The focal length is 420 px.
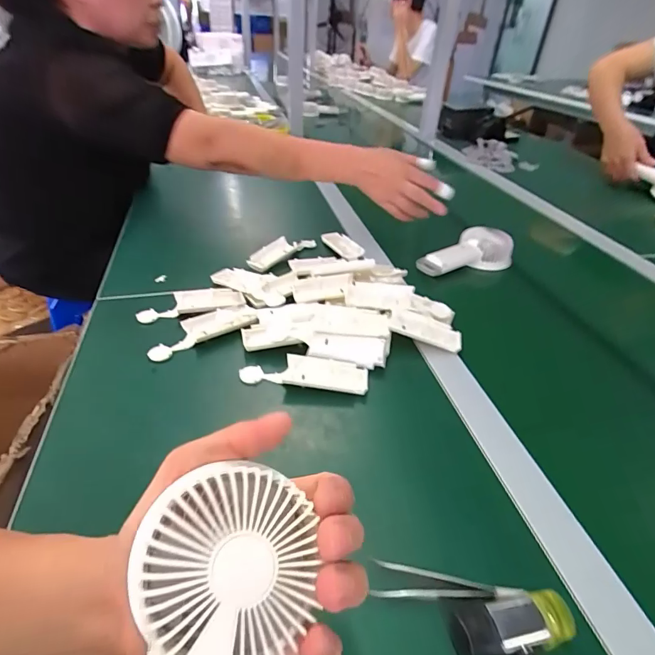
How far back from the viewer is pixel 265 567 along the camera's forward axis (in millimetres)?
166

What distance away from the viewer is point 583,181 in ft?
3.701

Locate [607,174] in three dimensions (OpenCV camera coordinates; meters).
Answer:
(0.701, -0.382, 1.080)

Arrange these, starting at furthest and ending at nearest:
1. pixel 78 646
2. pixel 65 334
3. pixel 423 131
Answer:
pixel 423 131
pixel 65 334
pixel 78 646

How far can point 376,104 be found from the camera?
2059 mm

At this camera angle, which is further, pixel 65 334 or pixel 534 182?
pixel 534 182

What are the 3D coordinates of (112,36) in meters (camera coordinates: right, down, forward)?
(-0.411, -0.555, 0.801)

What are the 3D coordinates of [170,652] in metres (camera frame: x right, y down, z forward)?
(-0.059, 0.121, 0.150)

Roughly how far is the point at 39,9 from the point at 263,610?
0.987 m

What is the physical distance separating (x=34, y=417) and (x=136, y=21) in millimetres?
720

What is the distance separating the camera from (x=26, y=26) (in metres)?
0.737

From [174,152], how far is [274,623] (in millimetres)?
727

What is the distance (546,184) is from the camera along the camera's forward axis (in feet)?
3.879

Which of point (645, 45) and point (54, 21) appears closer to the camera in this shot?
point (54, 21)

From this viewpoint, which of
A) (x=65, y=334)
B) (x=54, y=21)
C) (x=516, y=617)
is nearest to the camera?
(x=516, y=617)

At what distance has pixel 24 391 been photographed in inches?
32.81

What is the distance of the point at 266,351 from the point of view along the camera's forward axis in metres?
0.474

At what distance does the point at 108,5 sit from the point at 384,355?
2.605ft

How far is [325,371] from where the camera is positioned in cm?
45.0

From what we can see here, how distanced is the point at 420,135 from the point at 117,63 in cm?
102.9

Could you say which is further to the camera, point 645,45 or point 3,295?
point 3,295

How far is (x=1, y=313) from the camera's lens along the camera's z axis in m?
1.517

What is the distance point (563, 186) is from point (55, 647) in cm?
134.8
